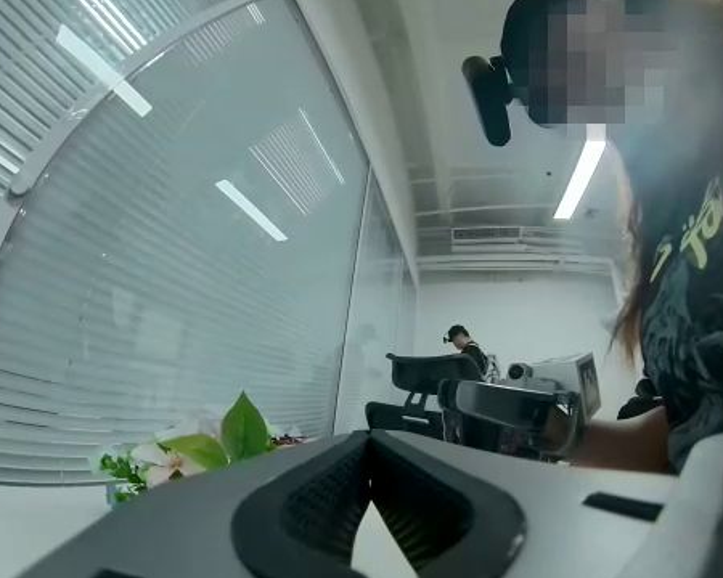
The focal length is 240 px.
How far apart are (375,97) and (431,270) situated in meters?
2.45

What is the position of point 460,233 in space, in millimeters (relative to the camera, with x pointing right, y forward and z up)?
(1249, 2936, 715)

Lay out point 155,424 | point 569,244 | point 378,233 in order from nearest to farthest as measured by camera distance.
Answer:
point 155,424
point 378,233
point 569,244

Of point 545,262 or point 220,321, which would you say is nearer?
point 220,321

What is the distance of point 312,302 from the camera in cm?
85.7

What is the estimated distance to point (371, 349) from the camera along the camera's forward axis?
1.44 meters

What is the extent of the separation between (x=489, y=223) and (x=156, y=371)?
3665 mm

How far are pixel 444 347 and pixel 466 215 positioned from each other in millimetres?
1782

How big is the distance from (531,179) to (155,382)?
3440mm

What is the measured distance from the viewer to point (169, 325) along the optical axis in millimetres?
380

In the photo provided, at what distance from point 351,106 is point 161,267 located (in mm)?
1275

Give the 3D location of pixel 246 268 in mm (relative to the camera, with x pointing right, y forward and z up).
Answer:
(-288, 577, 53)

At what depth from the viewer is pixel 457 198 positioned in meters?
2.91

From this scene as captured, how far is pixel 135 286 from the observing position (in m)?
0.32

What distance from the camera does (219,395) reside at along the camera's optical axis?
470 millimetres

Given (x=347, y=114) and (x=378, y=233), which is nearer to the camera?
(x=347, y=114)

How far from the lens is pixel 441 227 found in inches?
131.99

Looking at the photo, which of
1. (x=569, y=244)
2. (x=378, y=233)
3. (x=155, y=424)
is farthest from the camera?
(x=569, y=244)

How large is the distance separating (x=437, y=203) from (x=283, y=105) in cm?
268.3

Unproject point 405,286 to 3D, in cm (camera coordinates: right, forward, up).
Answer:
(47.9, 260.6, 2.8)

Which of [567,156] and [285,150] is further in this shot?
[567,156]

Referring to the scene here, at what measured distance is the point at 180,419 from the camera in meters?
0.37

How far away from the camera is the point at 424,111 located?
1.97 metres
